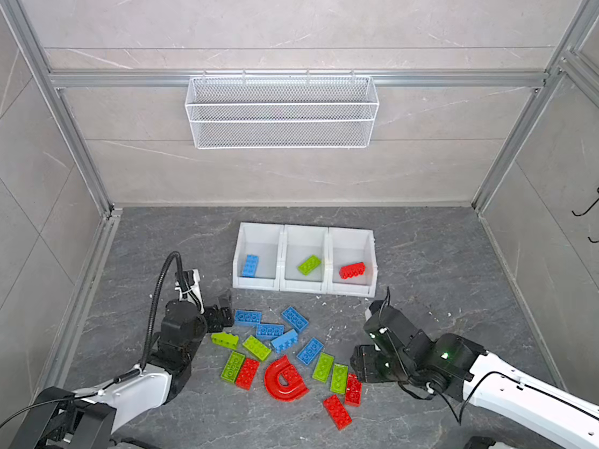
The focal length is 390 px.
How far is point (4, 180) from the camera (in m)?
0.805
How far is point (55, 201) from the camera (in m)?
1.007
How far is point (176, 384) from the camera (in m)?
0.661
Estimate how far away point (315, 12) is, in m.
0.836
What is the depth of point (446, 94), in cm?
99.1
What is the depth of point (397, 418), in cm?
83.4
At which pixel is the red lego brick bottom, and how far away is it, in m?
(341, 419), 0.812 m
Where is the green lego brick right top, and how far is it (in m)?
(308, 266), 1.078 m
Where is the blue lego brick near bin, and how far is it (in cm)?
(250, 265), 106.9 cm
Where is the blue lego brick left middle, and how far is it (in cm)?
(242, 318), 96.3 cm
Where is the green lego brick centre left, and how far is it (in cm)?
(252, 344), 92.3 cm
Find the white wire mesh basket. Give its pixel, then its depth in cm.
(307, 106), 92.5 cm
